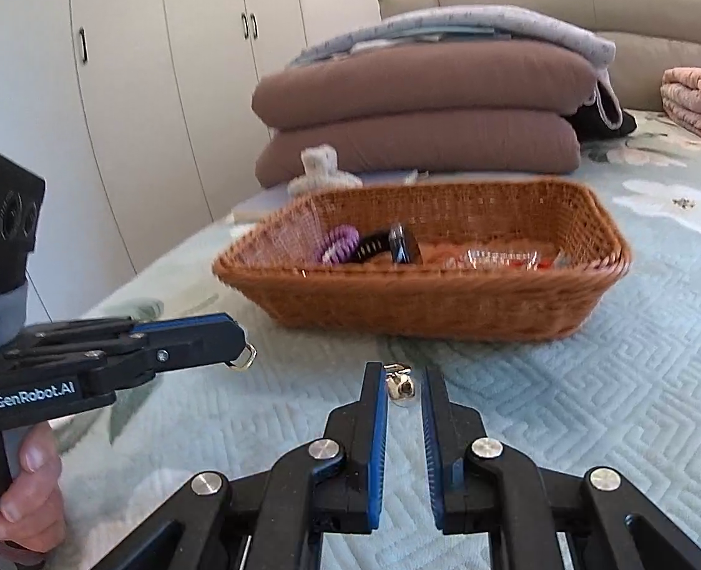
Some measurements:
The point at column 580, row 75 sits 46.1 cm from the camera.
The camera is separated from the point at column 253, row 295 by 27.7 cm.
The distance separating the point at column 253, row 295 and the point at column 542, row 161 is roughly 49.1 cm.
The camera sees the point at column 150, row 177 at a depth of 117.6 cm.
Relative to the camera, the point at column 542, row 161 sits at a depth of 52.6 cm.
The point at column 145, row 24 lies at a distance from the point at column 111, row 449 of about 141.8 cm.
The depth of the point at column 80, row 167 is 92.7 cm.
